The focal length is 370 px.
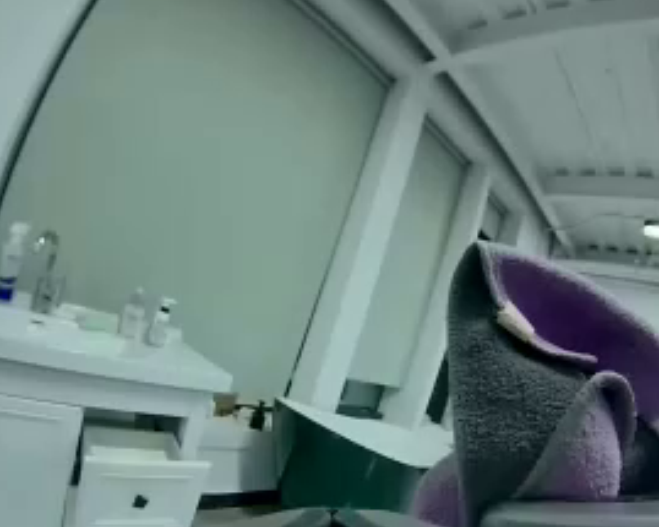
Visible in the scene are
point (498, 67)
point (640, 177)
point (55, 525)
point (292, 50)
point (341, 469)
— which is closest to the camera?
point (55, 525)

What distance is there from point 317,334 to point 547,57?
2192 millimetres

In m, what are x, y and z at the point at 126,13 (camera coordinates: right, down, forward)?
(-0.792, -1.030, 1.276)

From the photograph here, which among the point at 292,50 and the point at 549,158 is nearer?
the point at 292,50

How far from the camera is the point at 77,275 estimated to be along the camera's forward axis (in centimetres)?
124.9

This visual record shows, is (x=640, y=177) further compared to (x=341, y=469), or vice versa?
(x=640, y=177)

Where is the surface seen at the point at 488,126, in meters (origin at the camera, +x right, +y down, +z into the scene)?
(1.213, -1.085, 2.726)

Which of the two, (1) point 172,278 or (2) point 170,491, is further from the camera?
(1) point 172,278

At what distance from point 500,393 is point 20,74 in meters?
1.475

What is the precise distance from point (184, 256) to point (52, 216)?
551 millimetres

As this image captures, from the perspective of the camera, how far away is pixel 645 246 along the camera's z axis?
349.7 centimetres

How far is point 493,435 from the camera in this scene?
0.380ft

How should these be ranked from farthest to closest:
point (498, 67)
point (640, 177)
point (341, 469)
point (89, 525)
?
1. point (640, 177)
2. point (498, 67)
3. point (341, 469)
4. point (89, 525)

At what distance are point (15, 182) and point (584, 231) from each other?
191.16 inches

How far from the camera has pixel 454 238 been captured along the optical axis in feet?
9.178

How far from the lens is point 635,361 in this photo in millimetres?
120

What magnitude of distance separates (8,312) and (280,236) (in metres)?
1.234

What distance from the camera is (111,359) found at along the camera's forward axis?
75.0 centimetres

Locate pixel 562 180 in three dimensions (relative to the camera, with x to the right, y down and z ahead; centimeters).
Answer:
(211.8, -82.4, 311.6)

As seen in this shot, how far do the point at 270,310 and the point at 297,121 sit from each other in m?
0.972

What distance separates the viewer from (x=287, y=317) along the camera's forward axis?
1.933 meters

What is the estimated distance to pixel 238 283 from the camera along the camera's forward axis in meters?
1.728

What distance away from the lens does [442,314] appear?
8.714 ft
